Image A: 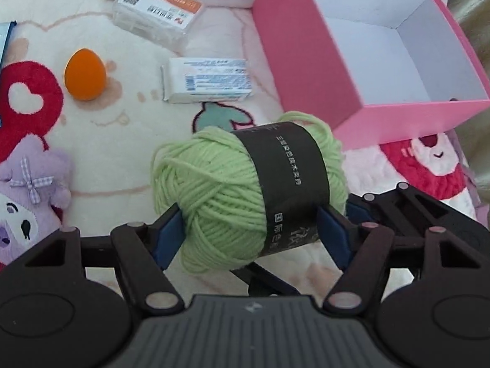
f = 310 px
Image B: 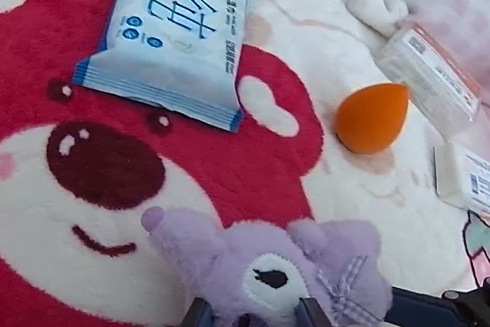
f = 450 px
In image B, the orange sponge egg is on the right.
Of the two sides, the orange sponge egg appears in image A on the left.
